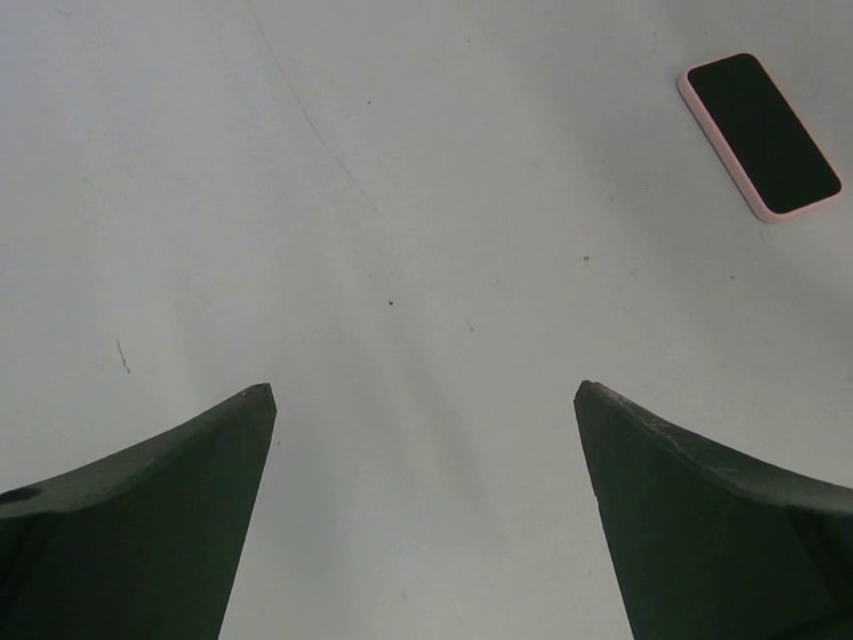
object length the phone (cm): 14.8
